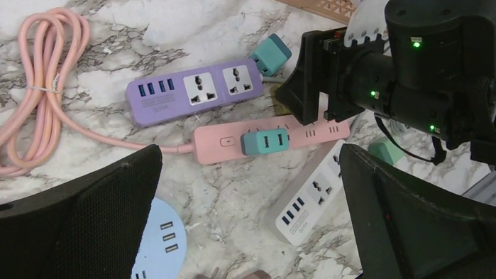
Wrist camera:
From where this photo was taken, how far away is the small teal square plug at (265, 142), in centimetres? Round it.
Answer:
Looks like 34cm.
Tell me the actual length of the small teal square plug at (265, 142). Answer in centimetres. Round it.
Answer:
Around 6cm long.
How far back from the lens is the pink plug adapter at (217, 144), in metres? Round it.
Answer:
I'd estimate 0.36m.
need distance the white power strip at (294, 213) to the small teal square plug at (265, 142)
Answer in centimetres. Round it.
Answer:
Roughly 11cm in a straight line.
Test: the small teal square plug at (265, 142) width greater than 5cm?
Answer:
nope
